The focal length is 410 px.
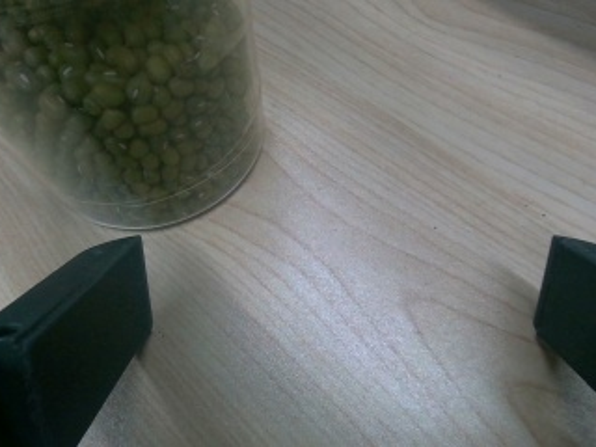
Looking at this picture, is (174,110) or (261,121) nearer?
(174,110)

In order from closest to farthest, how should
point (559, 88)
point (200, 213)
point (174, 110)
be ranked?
point (174, 110)
point (200, 213)
point (559, 88)

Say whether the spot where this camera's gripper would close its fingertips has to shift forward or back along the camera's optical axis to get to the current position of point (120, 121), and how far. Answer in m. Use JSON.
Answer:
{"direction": "back", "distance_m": 0.026}

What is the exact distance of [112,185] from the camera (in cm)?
10.2

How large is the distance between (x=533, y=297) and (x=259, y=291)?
0.243ft

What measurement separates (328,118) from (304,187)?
0.029 m

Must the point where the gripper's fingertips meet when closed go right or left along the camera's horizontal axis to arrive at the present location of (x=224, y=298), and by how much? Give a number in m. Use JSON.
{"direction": "left", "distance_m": 0.031}

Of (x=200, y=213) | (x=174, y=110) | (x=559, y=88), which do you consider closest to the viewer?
(x=174, y=110)

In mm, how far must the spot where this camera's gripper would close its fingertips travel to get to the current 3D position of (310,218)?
14

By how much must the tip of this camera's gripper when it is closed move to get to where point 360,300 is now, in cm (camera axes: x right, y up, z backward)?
(0.6, -1.4, 0.3)

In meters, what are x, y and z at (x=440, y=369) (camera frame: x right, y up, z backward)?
(0.036, -0.037, -0.100)

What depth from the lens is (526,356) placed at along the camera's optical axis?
0.331 feet

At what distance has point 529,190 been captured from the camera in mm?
123

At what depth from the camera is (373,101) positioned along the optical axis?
5.57 inches

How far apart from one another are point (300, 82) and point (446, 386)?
109 mm

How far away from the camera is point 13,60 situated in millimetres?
74

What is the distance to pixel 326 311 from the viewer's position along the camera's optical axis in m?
0.108

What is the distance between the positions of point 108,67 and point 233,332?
0.221ft

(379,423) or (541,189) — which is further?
(541,189)

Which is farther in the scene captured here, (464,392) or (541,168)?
(541,168)

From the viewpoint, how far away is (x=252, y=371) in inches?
3.98

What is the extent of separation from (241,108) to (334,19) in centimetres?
8.2

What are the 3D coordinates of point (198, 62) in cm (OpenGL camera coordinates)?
(-2.1, 3.4, -8.7)

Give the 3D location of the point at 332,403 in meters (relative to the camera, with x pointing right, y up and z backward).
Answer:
(0.008, -0.043, -0.097)

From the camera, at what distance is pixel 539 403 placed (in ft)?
0.314

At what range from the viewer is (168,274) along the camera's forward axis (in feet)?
0.373

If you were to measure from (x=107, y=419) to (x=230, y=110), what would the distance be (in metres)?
0.076
